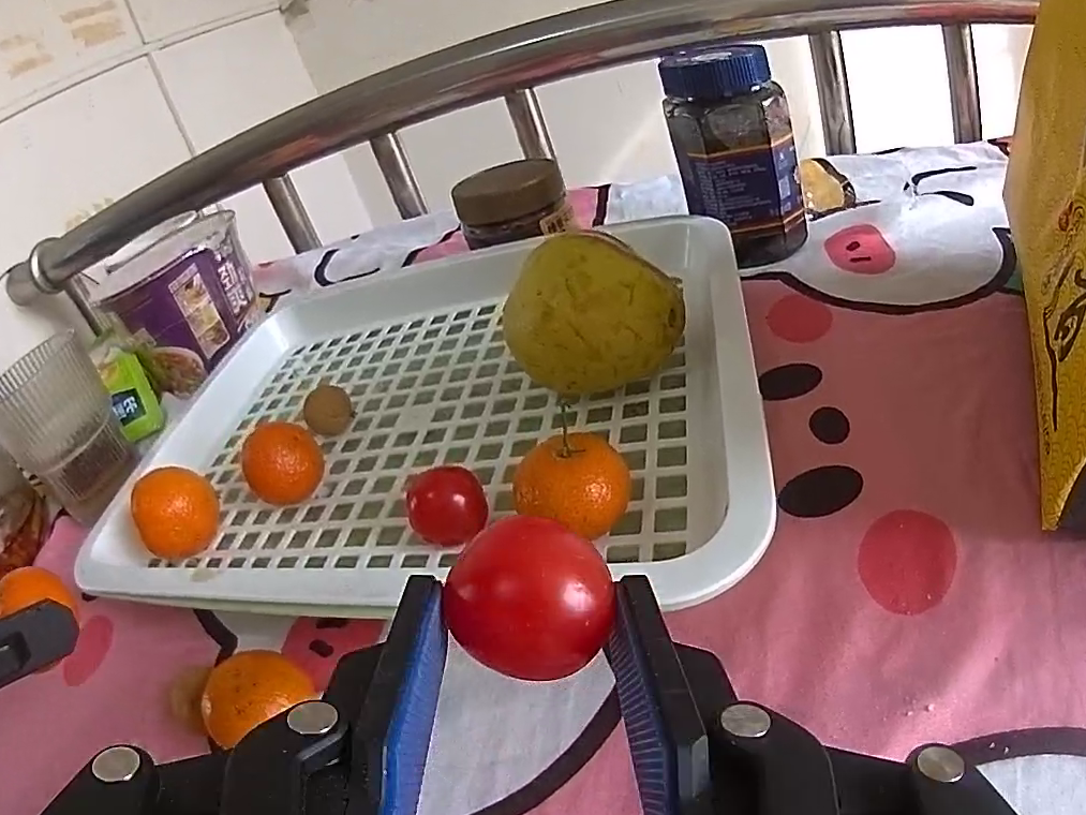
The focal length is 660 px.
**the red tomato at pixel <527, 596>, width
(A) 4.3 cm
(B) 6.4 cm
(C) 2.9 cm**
C

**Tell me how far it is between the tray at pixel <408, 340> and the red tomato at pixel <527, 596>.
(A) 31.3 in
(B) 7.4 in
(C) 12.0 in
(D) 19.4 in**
C

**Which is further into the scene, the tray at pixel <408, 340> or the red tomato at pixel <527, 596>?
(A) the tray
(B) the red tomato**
A

